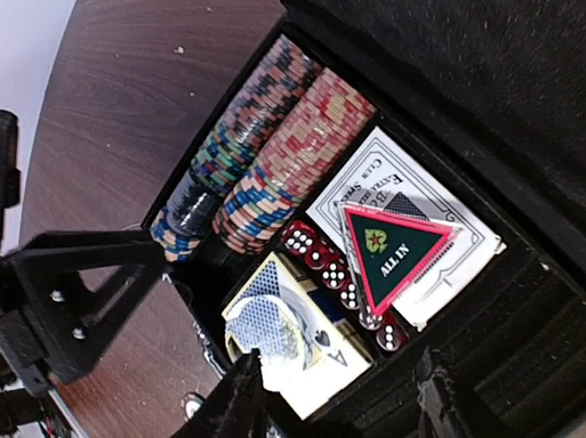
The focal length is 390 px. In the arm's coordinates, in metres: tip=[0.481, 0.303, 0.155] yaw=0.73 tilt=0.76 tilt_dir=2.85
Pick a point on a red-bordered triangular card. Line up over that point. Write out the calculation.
Red-bordered triangular card: pixel (398, 246)
Spot straight below the gripper: (430, 310)
Error right in the picture ≈ -0.014 m
Error up in the picture ≈ 0.033 m
Picture right, in the arm's axes = (cos(yaw), sin(yaw)) = (cos(0.73), sin(0.73)) = (0.745, 0.667)
Picture up, in the arm's axes = (-sin(yaw), cos(yaw)) = (-0.667, 0.745)
Move = error right · picture right + error up · picture up = -0.014 · (0.745, 0.667) + 0.033 · (-0.667, 0.745) = (-0.032, 0.015) m
New position = tip + move = (0.481, 0.303) + (-0.032, 0.015) = (0.449, 0.318) m
Length of the move = √((-0.032)² + 0.015²) = 0.035 m
Already lined up (within 0.02 m)? 0.035 ≥ 0.02, so no
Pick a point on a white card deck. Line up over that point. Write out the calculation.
White card deck: pixel (331, 363)
Spot straight below the gripper: (430, 310)
Error right in the picture ≈ -0.058 m
Error up in the picture ≈ -0.034 m
Picture right, in the arm's axes = (cos(yaw), sin(yaw)) = (cos(0.73), sin(0.73)) = (0.745, 0.667)
Picture up, in the arm's axes = (-sin(yaw), cos(yaw)) = (-0.667, 0.745)
Move = error right · picture right + error up · picture up = -0.058 · (0.745, 0.667) + (-0.034) · (-0.667, 0.745) = (-0.021, -0.064) m
New position = tip + move = (0.481, 0.303) + (-0.021, -0.064) = (0.460, 0.239) m
Length of the move = √((-0.021)² + (-0.064)²) = 0.067 m
Already lined up (within 0.02 m)? 0.067 ≥ 0.02, so no
